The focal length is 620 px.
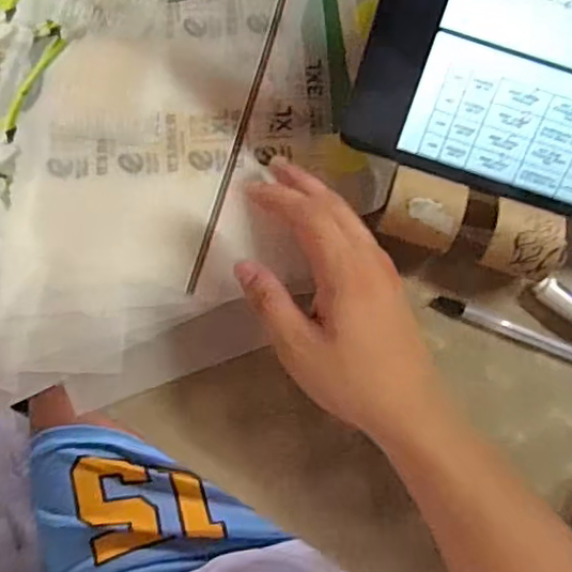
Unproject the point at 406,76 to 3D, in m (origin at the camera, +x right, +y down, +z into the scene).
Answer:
(0.065, -0.113, 0.315)

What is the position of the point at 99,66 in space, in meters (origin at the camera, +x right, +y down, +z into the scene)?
(-0.113, -0.138, 0.385)

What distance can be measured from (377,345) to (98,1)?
27.6cm

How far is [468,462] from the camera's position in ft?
0.989

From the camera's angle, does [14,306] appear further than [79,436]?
No

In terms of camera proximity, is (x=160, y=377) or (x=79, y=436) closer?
(x=160, y=377)

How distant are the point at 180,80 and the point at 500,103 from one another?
0.645 ft

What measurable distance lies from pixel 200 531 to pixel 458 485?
32.2 cm

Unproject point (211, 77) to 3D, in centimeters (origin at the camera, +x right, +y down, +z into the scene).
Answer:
(-4.5, -13.3, 38.4)

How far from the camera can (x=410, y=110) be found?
0.326 meters

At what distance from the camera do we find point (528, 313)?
1.224ft

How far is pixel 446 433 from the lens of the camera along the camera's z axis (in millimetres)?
310

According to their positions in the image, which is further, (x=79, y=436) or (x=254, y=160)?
(x=79, y=436)

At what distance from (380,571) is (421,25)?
0.301 meters

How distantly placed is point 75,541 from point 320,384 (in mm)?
364

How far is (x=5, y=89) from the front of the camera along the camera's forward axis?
388mm

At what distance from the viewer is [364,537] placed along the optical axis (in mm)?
373

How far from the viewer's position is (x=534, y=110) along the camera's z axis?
1.016 ft

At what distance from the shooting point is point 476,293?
37.7 cm

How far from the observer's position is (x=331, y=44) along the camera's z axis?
0.384m

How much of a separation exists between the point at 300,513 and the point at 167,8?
31.7cm
